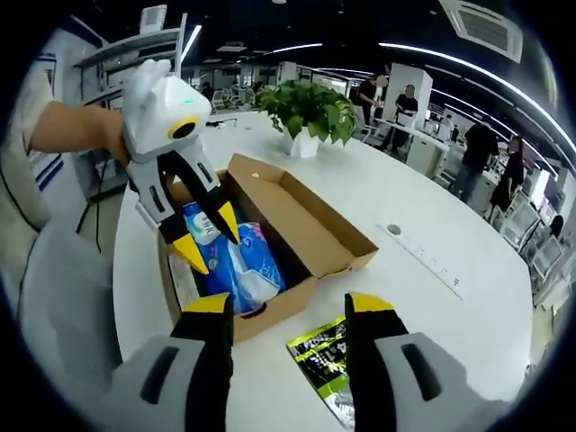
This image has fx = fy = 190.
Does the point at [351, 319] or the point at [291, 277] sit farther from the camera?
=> point at [291, 277]
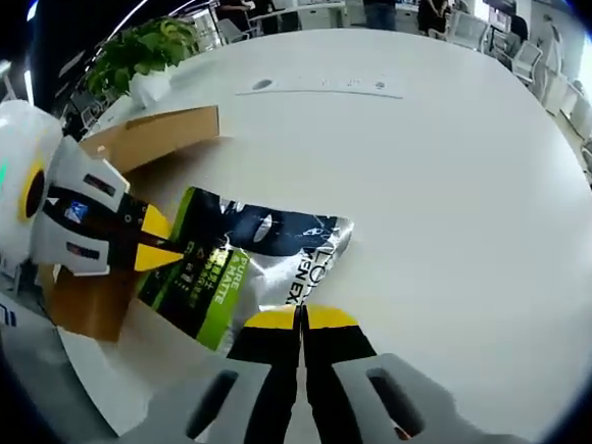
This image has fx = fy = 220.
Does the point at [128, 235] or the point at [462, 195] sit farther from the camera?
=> point at [462, 195]
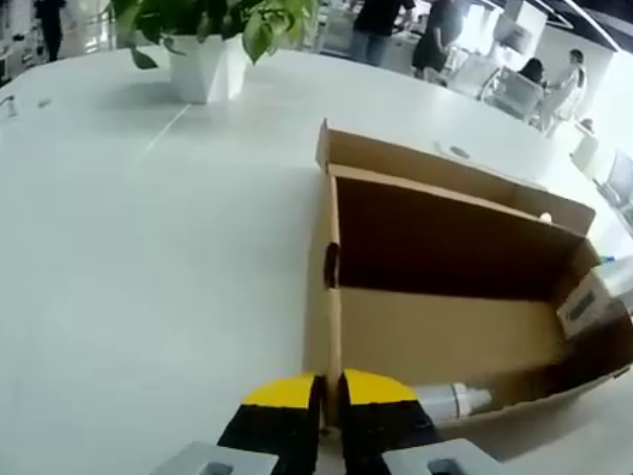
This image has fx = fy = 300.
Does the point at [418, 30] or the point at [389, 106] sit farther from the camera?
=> point at [418, 30]
